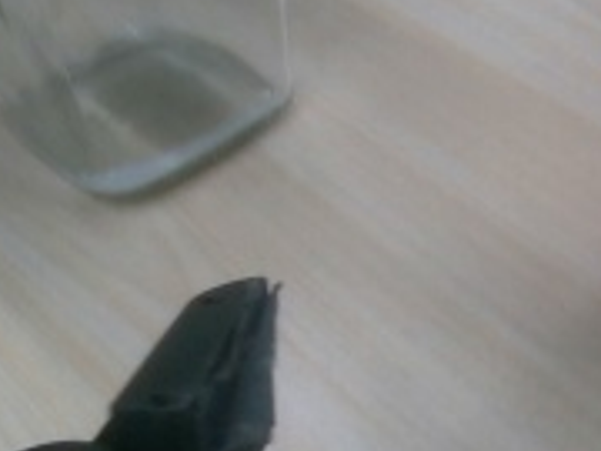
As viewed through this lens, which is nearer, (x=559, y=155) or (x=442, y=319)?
(x=442, y=319)

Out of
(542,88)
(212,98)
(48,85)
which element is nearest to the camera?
(48,85)

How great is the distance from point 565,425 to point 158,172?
4.84 inches

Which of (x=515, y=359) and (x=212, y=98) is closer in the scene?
(x=515, y=359)

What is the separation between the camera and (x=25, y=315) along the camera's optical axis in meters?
0.182

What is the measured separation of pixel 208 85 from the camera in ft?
0.644

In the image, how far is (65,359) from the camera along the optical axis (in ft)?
0.565

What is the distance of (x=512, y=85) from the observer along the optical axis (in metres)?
0.232

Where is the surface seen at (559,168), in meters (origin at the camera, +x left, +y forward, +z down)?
(-0.075, 0.204, -0.016)

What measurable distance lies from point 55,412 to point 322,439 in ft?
0.193

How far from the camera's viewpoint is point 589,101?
0.225 meters

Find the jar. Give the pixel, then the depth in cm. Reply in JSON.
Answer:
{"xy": [135, 65], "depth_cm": 18.0}

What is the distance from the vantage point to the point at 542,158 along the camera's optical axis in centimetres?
20.8

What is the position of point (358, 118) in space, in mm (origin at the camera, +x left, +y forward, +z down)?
(-19, 224, -32)

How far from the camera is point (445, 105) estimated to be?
0.226 meters

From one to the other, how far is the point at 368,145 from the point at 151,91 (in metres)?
0.064

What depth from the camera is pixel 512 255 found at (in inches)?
7.24
